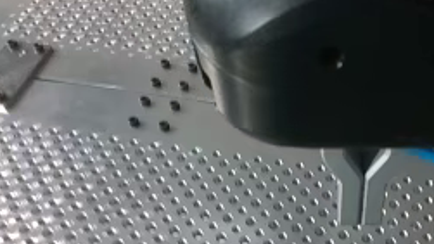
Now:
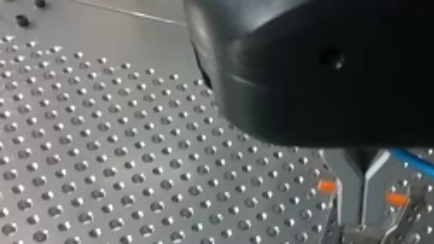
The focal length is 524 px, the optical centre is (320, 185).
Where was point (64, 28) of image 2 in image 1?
[200, 129]
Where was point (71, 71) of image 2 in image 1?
[213, 170]
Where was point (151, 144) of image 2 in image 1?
[291, 234]
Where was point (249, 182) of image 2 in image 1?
out of view
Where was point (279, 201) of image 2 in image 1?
out of view
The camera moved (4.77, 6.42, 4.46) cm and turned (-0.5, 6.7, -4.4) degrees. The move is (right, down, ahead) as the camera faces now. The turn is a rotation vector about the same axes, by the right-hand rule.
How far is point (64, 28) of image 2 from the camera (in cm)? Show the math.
Match in image 1: (200, 129)
Lens distortion: small
With the camera's turn undone = (200, 129) rotated by (0.5, -6.7, 4.4) degrees = (138, 111)
Disparity in y = 111 − 28 = 83 px
Pixels from centre = 111 − 185 = -74 px
Depth = (focal length × move down − pixels from centre × move ahead) / disparity = (524 × 6.42 − (-74) × 4.46) / 83 = (3364.08 − (-330.04)) / 83 = 3694.12 / 83 = 44.5 cm
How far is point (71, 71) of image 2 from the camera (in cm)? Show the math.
Match in image 1: (213, 170)
Lens distortion: small
With the camera's turn undone = (213, 170) rotated by (0.5, -6.7, 4.4) degrees = (149, 154)
Disparity in y = 154 − 71 = 83 px
Pixels from centre = 154 − 185 = -31 px
Depth = (focal length × move down − pixels from centre × move ahead) / disparity = (524 × 6.42 − (-31) × 4.46) / 83 = (3364.08 − (-138.26)) / 83 = 3502.34 / 83 = 42.2 cm
